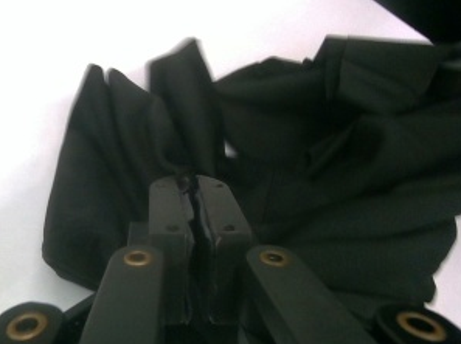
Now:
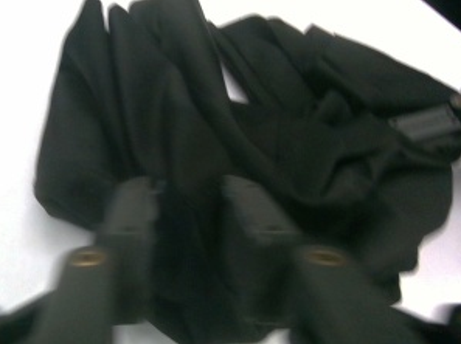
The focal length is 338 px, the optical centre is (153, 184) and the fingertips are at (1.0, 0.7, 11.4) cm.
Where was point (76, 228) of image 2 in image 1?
[82, 289]
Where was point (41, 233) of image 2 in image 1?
[50, 294]
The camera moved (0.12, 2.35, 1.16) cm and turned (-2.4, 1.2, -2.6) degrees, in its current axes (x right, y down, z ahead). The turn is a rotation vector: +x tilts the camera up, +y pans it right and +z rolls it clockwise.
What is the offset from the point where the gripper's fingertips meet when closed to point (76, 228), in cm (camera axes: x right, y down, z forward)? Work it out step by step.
In image 1: (82, 289)
Lens distortion: small
Corrected for the turn = (82, 289) rotated by (2.4, -1.2, 2.6) degrees = (71, 271)
Disparity in y = 271 - 228 = 43 px
Pixels from centre = 271 - 184 = 87 px
Depth = (focal length · move down - pixels from centre · move ahead) / disparity = (338 · 2.35 - 87 · 1.16) / 43 = (794.3 - 100.92) / 43 = 693.38 / 43 = 16.1 cm
Right of the camera = (x - centre x) · depth / focal length = (76 - 153) · 16.1 / 338 = -3.7 cm
Down from the camera = (y - centre y) · depth / focal length = (228 - 184) · 16.1 / 338 = 2.1 cm
From the fingertips = (right, down, depth) - fingertips = (-3.7, 2.1, 16.1) - (1.0, 0.7, 11.4) = (-4.7, 1.4, 4.7) cm
Is that point where the fingertips would close? no
